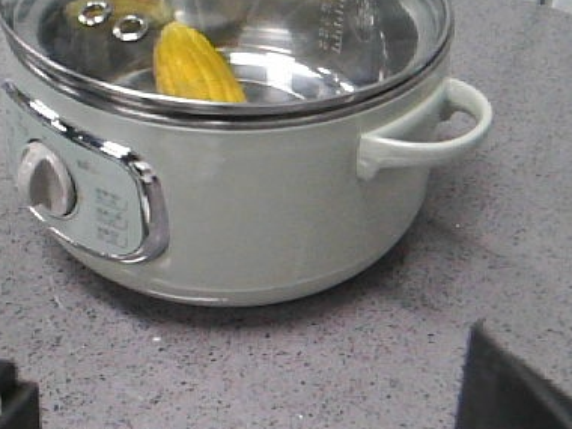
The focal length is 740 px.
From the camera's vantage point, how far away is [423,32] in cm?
39.5

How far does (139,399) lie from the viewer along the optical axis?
36.7 cm

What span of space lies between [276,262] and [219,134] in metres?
0.08

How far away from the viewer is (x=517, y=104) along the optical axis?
595mm

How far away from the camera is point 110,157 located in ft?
1.07

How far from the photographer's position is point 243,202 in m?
0.34

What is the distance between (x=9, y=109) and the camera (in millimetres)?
366

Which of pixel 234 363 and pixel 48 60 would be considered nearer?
pixel 48 60

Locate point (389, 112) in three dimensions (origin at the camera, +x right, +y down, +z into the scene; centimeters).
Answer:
(4.7, -4.7, 34.3)

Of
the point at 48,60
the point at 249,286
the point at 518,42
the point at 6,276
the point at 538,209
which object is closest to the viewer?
the point at 48,60

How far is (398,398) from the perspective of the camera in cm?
38.1

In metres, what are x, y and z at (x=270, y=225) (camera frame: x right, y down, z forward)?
(-0.008, 0.005, 0.351)

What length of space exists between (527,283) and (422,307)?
0.223 feet

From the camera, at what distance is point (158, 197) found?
0.33 metres

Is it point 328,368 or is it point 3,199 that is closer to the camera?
point 328,368

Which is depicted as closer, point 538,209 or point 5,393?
point 5,393

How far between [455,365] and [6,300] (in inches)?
9.73

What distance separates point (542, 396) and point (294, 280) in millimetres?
284

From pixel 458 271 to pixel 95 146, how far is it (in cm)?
23.3

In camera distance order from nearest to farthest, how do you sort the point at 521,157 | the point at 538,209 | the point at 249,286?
1. the point at 249,286
2. the point at 538,209
3. the point at 521,157

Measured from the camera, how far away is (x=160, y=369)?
381mm

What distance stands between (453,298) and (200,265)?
0.514 ft

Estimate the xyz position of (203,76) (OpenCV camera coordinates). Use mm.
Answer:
(-47, -80, 423)
